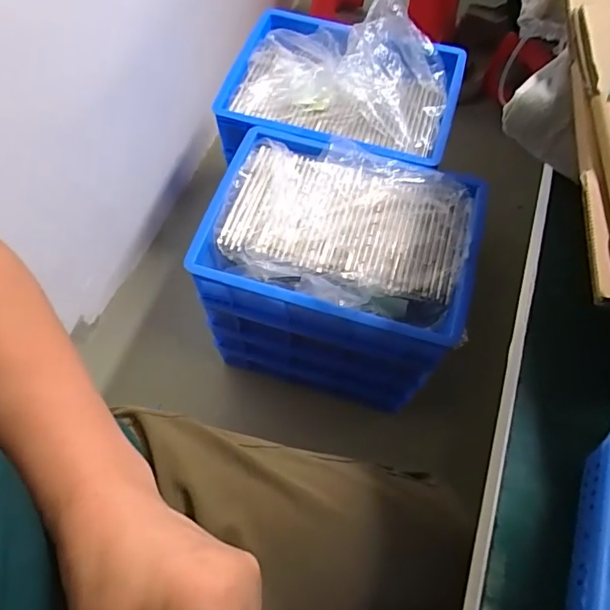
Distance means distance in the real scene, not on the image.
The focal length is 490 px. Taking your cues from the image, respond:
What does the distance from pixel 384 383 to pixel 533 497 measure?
24.45 inches

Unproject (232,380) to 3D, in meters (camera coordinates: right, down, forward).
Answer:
(-0.159, 0.166, 1.088)

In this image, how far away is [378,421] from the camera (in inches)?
41.37

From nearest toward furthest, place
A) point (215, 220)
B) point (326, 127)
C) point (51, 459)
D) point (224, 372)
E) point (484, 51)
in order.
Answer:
point (51, 459) → point (215, 220) → point (326, 127) → point (224, 372) → point (484, 51)

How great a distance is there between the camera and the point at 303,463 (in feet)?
1.40

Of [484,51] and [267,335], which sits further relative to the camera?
[484,51]

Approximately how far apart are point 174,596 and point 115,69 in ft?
2.77

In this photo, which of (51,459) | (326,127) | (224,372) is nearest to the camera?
(51,459)

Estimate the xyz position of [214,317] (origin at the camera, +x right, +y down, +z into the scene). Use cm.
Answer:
(-16.1, 2.2, 87.5)

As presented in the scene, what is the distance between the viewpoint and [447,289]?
0.72 m

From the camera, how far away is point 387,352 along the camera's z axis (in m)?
0.76

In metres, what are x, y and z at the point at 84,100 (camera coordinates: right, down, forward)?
(-0.391, -0.363, 0.874)

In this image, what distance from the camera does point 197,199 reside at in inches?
49.72

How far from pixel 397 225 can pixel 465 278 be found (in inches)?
5.11

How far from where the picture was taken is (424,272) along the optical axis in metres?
0.71

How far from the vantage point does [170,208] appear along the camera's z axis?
4.011 feet

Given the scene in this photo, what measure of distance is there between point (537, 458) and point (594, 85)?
239 millimetres

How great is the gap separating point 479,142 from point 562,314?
1.19 metres

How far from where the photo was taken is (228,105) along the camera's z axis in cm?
84.8

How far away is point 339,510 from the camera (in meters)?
0.40

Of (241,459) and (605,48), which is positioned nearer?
(605,48)

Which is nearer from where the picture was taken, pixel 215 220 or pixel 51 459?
pixel 51 459

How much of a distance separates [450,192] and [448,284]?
0.489 feet
